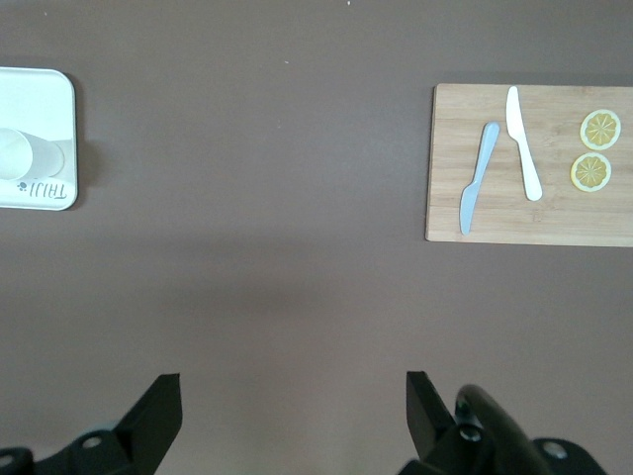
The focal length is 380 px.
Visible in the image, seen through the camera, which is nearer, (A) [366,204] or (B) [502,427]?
(B) [502,427]

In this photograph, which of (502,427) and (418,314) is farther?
(418,314)

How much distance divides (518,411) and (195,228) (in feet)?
2.052

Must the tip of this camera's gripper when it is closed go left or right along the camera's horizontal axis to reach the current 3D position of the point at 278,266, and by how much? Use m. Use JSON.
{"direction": "left", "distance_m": 0.055}

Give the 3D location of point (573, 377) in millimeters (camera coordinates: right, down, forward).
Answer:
(426, 232, 634)

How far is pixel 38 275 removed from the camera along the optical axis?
0.646 m

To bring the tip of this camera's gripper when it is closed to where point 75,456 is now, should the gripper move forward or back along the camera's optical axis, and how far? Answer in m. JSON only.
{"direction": "back", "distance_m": 0.066}

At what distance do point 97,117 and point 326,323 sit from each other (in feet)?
1.639

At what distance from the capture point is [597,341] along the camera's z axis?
62.5cm

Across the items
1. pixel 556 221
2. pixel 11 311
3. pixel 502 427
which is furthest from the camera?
pixel 11 311

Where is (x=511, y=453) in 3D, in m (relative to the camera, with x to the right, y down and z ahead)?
(0.050, 0.055, 0.098)

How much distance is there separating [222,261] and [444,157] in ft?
1.284

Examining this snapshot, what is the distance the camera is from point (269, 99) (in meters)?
0.596

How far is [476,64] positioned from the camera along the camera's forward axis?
1.897ft

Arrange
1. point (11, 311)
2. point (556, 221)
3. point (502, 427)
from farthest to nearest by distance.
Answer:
1. point (11, 311)
2. point (556, 221)
3. point (502, 427)

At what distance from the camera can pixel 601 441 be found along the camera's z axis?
64.6cm

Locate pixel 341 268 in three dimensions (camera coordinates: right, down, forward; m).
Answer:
(0.037, 0.048, 0.626)

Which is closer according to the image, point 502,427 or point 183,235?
point 502,427

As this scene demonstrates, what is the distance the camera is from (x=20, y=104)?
0.608m

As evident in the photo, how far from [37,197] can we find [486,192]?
0.721 metres

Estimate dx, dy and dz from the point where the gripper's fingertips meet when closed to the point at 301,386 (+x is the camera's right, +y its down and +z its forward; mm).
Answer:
(-19, 193, 490)

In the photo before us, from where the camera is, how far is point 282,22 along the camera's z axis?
1.907 ft

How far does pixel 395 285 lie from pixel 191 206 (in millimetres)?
356

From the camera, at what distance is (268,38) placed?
23.02 inches

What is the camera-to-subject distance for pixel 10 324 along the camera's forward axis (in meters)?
0.659

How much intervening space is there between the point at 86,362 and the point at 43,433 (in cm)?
16.4

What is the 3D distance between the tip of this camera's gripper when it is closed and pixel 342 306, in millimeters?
475
